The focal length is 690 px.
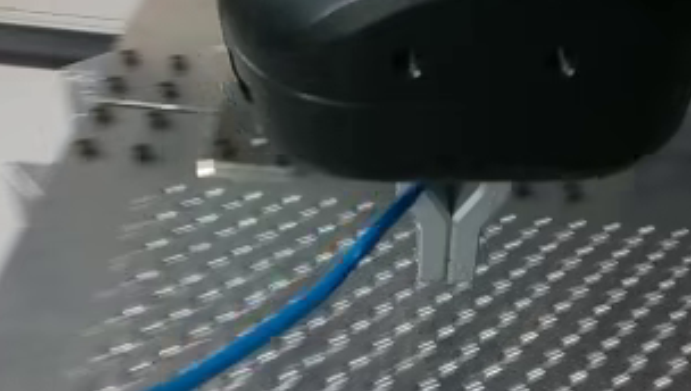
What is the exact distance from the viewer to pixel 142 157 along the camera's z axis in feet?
1.262

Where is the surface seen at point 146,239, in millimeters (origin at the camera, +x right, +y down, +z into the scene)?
(-96, 22, 342)

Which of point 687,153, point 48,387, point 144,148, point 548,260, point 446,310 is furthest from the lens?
point 687,153

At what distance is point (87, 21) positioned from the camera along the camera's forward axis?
53.5 cm

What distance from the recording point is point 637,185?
1.335ft

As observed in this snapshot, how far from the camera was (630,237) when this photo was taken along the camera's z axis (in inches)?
14.71

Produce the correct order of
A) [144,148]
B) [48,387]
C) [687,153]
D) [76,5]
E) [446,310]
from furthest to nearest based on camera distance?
[76,5] > [687,153] > [144,148] > [446,310] > [48,387]

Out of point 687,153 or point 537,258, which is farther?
point 687,153

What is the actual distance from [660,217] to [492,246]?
109 millimetres

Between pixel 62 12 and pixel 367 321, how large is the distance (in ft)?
1.223

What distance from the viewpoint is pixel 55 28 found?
1.715 ft

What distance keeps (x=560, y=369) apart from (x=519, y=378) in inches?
0.82

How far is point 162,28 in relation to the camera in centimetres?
48.5

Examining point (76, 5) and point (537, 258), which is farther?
point (76, 5)

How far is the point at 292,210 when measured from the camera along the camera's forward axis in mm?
365

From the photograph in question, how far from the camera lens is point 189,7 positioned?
1.669 ft

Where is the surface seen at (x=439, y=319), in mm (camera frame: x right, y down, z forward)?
(44, 58, 320)

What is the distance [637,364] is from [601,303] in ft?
0.120

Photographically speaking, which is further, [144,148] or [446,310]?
[144,148]

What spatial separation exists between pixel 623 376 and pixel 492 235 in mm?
99

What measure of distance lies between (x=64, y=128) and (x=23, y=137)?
0.024 metres

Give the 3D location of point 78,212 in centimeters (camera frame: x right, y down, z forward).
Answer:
(-13.1, 0.9, 35.3)

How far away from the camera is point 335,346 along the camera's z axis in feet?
0.998
